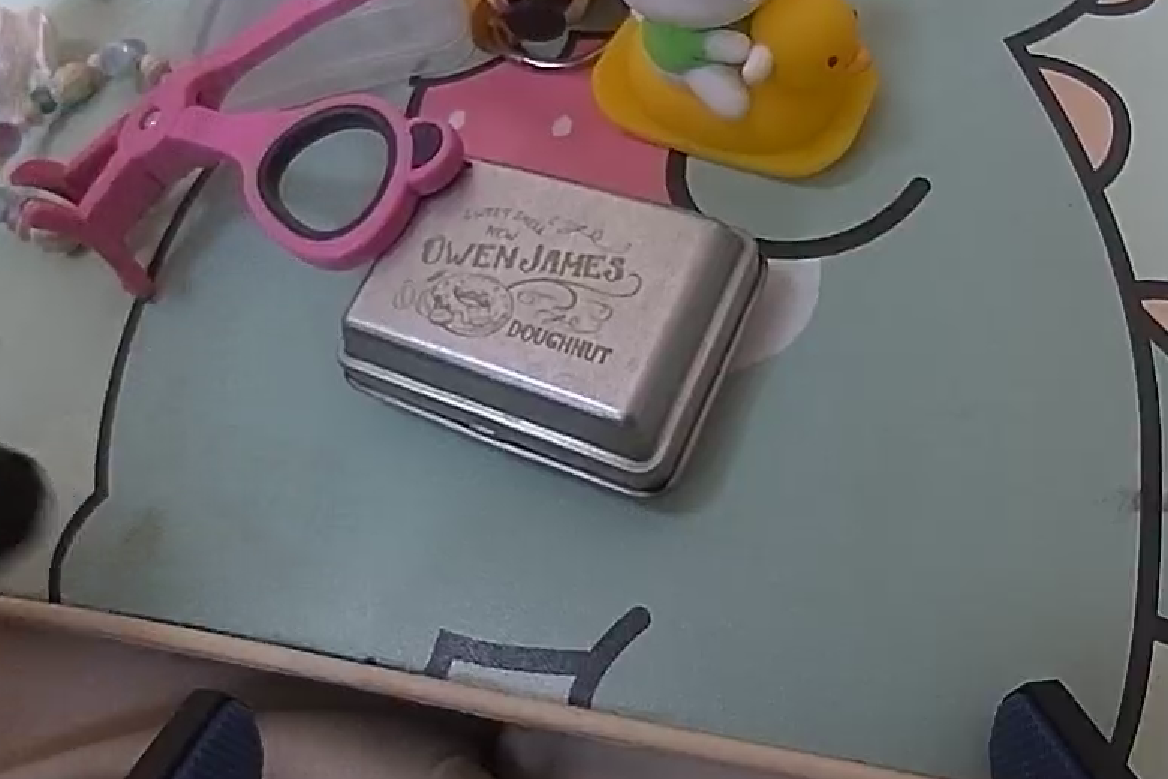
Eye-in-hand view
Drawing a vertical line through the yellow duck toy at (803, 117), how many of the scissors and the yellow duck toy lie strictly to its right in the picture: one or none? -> none
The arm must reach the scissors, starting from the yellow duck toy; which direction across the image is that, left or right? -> left
